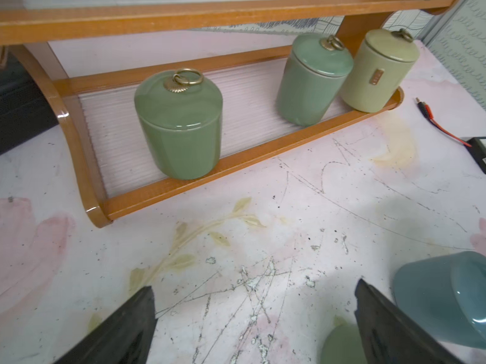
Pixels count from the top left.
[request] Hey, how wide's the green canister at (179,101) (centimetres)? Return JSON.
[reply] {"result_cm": 6.9}
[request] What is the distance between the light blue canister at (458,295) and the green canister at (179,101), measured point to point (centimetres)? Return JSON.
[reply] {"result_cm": 28.3}
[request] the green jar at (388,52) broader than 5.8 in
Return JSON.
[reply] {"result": false}
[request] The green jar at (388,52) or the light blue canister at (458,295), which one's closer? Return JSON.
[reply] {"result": "light blue canister"}
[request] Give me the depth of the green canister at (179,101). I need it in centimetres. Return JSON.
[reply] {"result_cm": 17.2}
